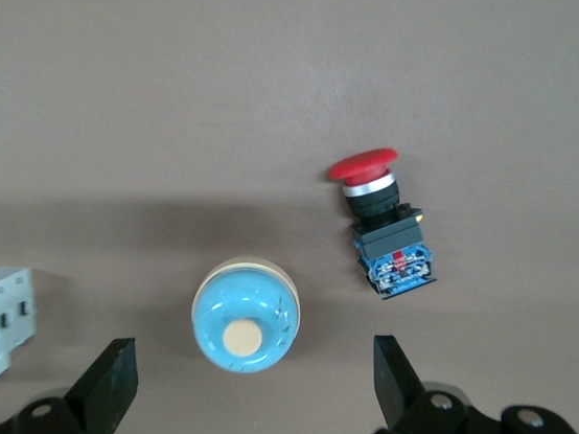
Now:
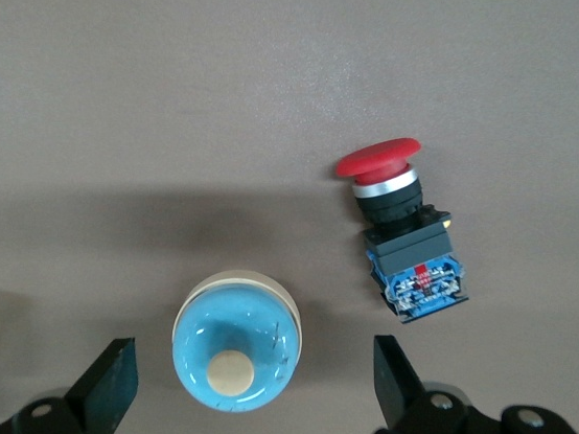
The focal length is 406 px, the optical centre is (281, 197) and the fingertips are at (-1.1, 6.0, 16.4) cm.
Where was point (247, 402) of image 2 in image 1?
[255, 363]
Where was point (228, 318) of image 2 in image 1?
[240, 294]
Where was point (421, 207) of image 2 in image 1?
[399, 205]
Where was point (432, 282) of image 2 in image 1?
[406, 266]
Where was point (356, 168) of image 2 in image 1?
[346, 172]
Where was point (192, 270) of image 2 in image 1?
[208, 257]
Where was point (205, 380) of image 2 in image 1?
[221, 344]
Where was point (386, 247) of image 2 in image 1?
[369, 236]
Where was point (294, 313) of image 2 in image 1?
[293, 292]
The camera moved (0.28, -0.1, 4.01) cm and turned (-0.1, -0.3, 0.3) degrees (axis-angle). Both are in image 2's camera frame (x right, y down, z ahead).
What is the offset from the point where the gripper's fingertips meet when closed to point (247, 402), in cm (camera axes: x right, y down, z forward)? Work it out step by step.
Match in image 1: (255, 363)
Lens distortion: small
Corrected for the turn = (255, 363) rotated by (0.1, 0.3, -0.3) degrees = (258, 362)
Parallax in y = 362 − 402 = -40 px
Pixels from centre = 362 − 197 = 165 px
Depth = (focal length × move down − pixels from centre × move ahead) ÷ parallax = (406 × (-0.1) − 165 × 4.01) ÷ (-40) = (-40.6 − 661.65) ÷ (-40) = -702.25 ÷ (-40) = 17.6 cm
Right of the camera = (x − centre x) × depth ÷ focal length = (247 − 281) × 17.6 ÷ 406 = -1.5 cm
Down from the camera = (y − centre y) × depth ÷ focal length = (402 − 197) × 17.6 ÷ 406 = 8.9 cm
From the fingertips = (right, down, depth) − fingertips = (-1.5, 8.9, 17.6) − (-1.1, 6.0, 16.4) = (-0.4, 2.9, 1.2) cm
If I closed now, would that point be between the fingertips? no
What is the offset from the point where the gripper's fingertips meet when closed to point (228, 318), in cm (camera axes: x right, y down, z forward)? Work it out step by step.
Match in image 1: (240, 294)
Lens distortion: small
Corrected for the turn = (240, 294) rotated by (0.1, 0.3, -0.3) degrees = (243, 293)
Parallax in y = 293 − 318 = -25 px
Pixels from centre = 293 − 197 = 96 px
Depth = (focal length × move down − pixels from centre × move ahead) ÷ parallax = (406 × (-0.1) − 96 × 4.01) ÷ (-25) = (-40.6 − 384.96) ÷ (-25) = -425.56 ÷ (-25) = 17.0 cm
Right of the camera = (x − centre x) × depth ÷ focal length = (228 − 281) × 17.0 ÷ 406 = -2.2 cm
Down from the camera = (y − centre y) × depth ÷ focal length = (318 − 197) × 17.0 ÷ 406 = 5.1 cm
From the fingertips = (right, down, depth) − fingertips = (-2.2, 5.1, 17.0) − (-1.1, 6.0, 16.4) = (-1.1, -0.9, 0.6) cm
If I closed now, would that point be between the fingertips? maybe
